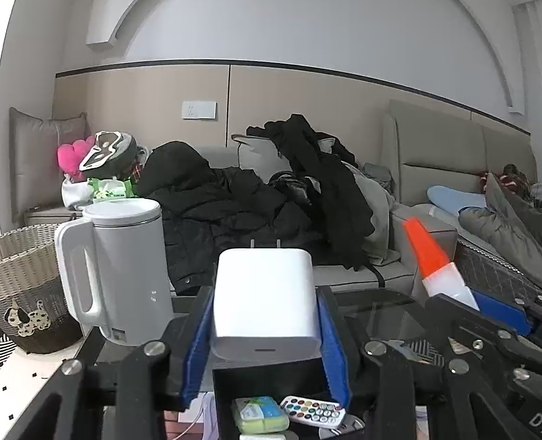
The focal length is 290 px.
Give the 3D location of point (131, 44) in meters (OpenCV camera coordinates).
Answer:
(-0.746, -0.949, 1.203)

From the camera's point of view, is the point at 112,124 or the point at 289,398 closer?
the point at 289,398

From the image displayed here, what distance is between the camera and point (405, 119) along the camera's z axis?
4.658ft

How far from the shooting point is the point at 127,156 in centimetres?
112.0

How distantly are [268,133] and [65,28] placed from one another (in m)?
1.393

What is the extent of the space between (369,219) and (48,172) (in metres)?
1.334

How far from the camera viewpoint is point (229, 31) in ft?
4.208

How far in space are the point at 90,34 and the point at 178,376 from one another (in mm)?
1737

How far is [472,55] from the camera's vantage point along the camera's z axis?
1.547 meters

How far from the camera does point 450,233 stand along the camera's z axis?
89.0 centimetres

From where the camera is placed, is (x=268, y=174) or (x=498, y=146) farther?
(x=498, y=146)

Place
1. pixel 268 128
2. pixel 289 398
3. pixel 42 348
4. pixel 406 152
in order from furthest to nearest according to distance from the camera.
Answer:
pixel 406 152, pixel 268 128, pixel 42 348, pixel 289 398

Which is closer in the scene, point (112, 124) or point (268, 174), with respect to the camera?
point (268, 174)

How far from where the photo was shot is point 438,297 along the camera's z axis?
4.64 inches

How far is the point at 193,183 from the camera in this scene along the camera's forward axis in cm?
106.9

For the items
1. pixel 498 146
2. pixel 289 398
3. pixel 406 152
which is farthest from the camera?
pixel 498 146

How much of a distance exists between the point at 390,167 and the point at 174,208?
1.110 metres

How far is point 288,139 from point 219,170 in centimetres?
31.4

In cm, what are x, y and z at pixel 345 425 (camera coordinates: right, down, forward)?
(8.6, 23.3, 25.5)

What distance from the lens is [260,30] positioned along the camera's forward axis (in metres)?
1.305

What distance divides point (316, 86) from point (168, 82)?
2.544 ft

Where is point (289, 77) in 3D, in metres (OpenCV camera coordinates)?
(0.102, -0.749, 1.375)

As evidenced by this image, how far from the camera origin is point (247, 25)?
1.289 m
